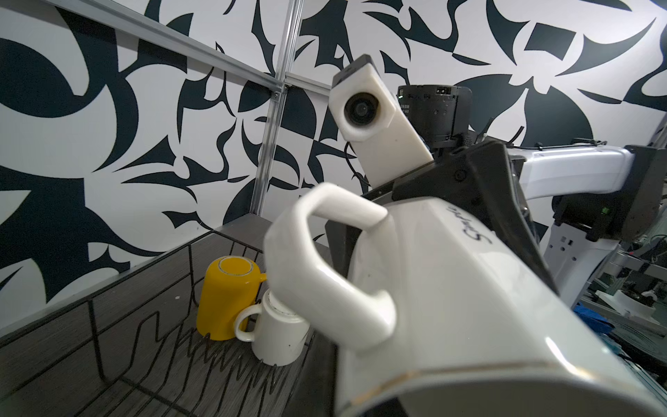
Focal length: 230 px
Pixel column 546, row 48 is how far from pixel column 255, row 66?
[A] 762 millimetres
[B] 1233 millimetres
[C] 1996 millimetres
A
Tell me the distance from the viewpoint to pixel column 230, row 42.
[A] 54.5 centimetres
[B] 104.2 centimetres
A
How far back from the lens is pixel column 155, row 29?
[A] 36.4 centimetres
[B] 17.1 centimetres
A
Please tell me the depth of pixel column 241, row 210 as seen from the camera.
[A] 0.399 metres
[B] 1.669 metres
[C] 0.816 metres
C
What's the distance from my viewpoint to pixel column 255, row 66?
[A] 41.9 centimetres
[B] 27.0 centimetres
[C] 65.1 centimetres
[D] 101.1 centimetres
C
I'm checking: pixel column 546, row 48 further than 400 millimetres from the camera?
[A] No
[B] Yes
B
